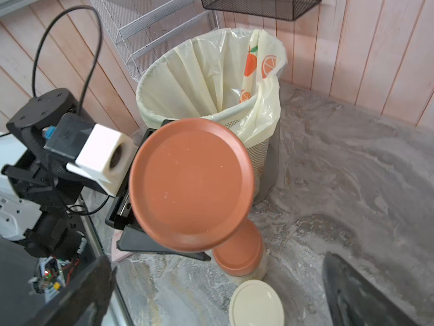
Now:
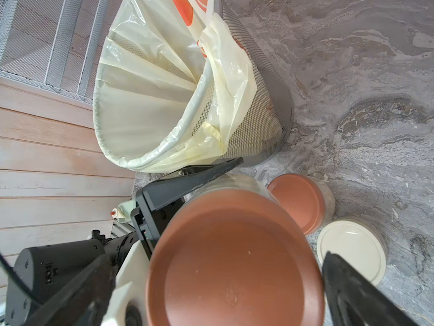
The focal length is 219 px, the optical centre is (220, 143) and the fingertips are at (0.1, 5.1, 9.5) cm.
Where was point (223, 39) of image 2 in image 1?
[272, 92]
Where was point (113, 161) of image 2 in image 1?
[141, 107]
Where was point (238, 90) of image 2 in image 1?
[261, 125]
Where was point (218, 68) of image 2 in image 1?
[260, 103]
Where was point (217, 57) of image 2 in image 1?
[264, 97]
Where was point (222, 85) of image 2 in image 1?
[254, 115]
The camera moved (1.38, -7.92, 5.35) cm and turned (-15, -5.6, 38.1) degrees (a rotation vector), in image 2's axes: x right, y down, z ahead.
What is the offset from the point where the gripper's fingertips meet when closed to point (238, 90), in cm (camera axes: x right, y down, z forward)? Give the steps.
Same point in image 1: (261, 125)
Lens distortion: small
Corrected for the turn = (261, 125) rotated by (15, 5.6, -38.1) degrees = (244, 36)
Parallax in y = 36 - 90 = -54 px
Pixels from centre = 36 - 143 = -107 px
Depth = (focal length * move down - pixels from centre * move ahead) / parallax = (219 * (-7.92) - (-107) * 5.35) / (-54) = (-1734.48 - (-572.45)) / (-54) = -1162.03 / (-54) = 21.5 cm
Right of the camera: about 1.8 cm
Down from the camera: about -4.8 cm
Offset = (right, down, depth) - fingertips = (1.8, -4.8, 21.5) - (0.1, 5.1, 9.5) = (1.7, -9.9, 12.0) cm
If I closed now, would that point be between the fingertips? no
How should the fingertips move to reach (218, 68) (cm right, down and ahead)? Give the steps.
Same point in image 1: (260, 103)
Lens distortion: small
Corrected for the turn = (260, 103) rotated by (15, 5.6, -38.1) degrees = (229, 16)
Parallax in y = 16 - 68 = -52 px
Pixels from centre = 16 - 143 = -127 px
Depth = (focal length * move down - pixels from centre * move ahead) / parallax = (219 * (-7.92) - (-127) * 5.35) / (-52) = (-1734.48 - (-679.45)) / (-52) = -1055.03 / (-52) = 20.3 cm
Right of the camera: about -0.2 cm
Down from the camera: about -6.4 cm
Offset = (right, down, depth) - fingertips = (-0.2, -6.4, 20.3) - (0.1, 5.1, 9.5) = (-0.3, -11.5, 10.8) cm
If I closed now, would that point be between the fingertips? no
